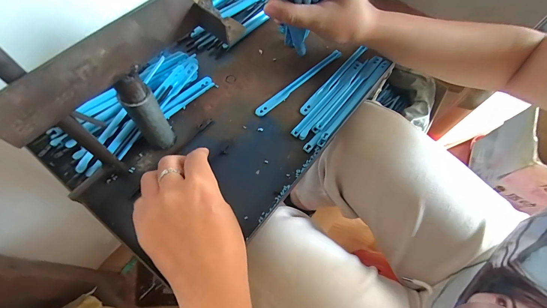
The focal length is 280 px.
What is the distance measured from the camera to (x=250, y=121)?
31.2 cm

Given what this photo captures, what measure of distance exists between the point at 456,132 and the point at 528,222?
891mm

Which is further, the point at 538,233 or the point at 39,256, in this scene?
the point at 39,256

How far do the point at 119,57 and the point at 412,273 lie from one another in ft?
1.444

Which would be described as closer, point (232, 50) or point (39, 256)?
point (232, 50)

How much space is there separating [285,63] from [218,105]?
0.349 feet

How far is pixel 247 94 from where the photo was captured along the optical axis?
0.330 metres

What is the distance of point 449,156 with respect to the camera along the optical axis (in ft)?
1.204

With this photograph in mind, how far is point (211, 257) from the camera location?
0.194 m

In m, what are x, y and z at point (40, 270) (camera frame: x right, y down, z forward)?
(-0.429, 0.214, 0.509)

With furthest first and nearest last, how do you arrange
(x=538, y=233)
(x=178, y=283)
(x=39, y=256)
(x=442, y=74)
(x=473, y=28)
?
(x=39, y=256) → (x=442, y=74) → (x=473, y=28) → (x=538, y=233) → (x=178, y=283)

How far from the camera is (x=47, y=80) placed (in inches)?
6.29

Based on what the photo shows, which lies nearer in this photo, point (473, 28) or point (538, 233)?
point (538, 233)

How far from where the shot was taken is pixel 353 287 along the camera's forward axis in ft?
1.117

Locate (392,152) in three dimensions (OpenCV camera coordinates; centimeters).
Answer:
(15.1, -0.2, 35.2)

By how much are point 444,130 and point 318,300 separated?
100.8 cm

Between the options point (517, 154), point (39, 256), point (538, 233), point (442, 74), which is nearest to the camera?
point (538, 233)

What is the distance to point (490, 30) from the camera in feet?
1.018

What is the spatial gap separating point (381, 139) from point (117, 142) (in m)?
0.306

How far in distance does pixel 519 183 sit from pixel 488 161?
0.286 ft

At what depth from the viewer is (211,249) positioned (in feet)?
0.641

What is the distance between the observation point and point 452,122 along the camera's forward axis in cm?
103.7

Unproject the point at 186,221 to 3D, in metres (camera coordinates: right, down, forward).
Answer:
(-0.062, 0.048, 0.197)
